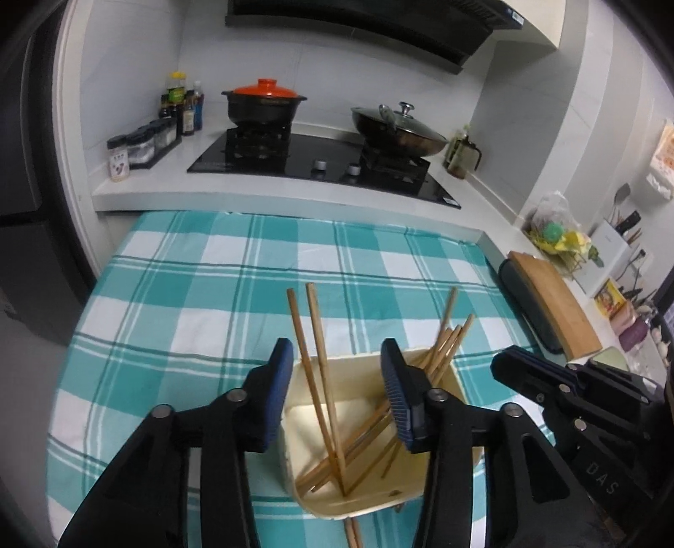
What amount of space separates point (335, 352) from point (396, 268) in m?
0.232

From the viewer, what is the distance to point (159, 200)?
17.69 inches

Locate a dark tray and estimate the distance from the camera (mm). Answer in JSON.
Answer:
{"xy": [528, 307], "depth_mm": 454}

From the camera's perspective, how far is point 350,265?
1.566 feet

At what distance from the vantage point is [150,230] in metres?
0.423

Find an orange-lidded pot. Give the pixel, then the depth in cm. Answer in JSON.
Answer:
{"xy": [263, 103], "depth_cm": 53.8}

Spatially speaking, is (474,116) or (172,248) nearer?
(172,248)

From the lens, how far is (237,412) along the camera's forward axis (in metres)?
0.073

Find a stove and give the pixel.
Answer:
[320,158]

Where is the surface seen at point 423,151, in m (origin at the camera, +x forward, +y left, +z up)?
(0.655, -0.256, 0.369)

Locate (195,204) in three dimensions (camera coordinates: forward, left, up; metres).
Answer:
(0.477, 0.293, 0.157)

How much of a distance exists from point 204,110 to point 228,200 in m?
0.634

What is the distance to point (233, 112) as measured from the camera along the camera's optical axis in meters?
0.566

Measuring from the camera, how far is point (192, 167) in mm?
517

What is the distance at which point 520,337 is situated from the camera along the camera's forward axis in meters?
0.440

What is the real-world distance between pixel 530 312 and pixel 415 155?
530mm

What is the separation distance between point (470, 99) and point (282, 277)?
1.109 metres

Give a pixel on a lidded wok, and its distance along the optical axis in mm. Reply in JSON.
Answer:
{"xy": [398, 129], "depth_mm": 576}

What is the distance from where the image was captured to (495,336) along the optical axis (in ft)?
1.400

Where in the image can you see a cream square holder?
(367,504)

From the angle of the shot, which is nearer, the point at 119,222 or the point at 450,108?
the point at 119,222

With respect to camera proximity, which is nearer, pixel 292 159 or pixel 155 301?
pixel 155 301
